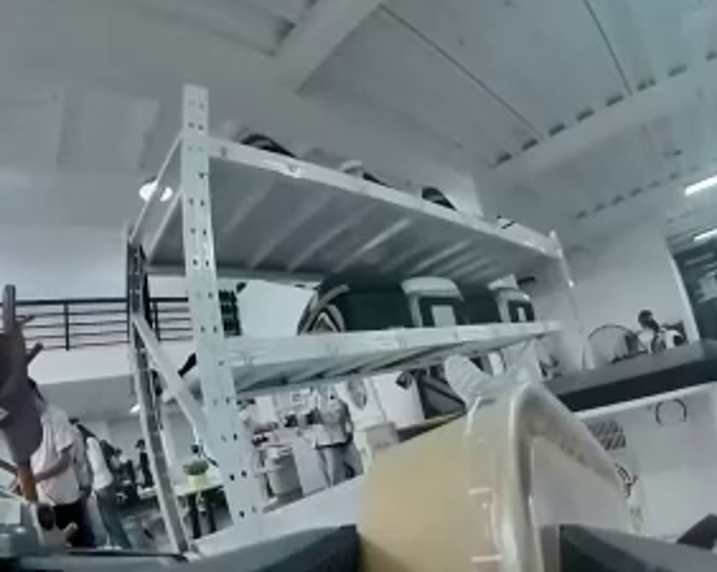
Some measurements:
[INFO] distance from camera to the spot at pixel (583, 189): 351 cm
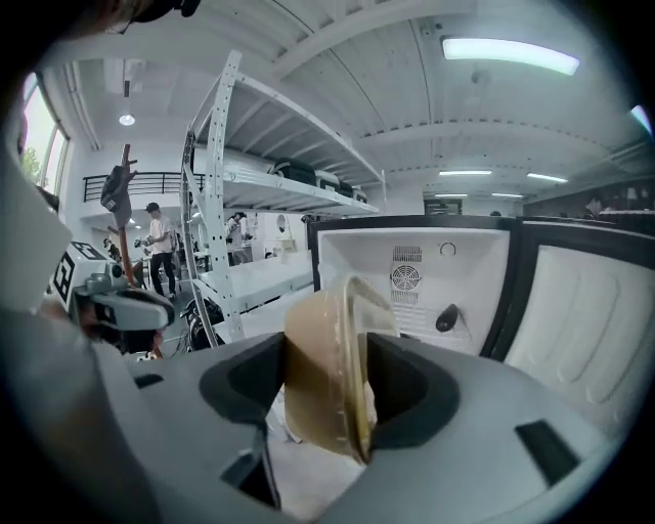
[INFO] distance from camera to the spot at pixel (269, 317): 97 cm
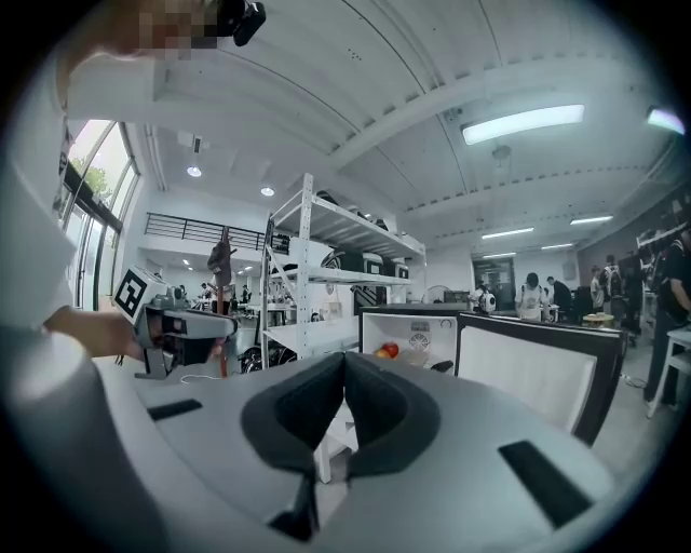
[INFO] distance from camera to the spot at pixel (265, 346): 113 cm
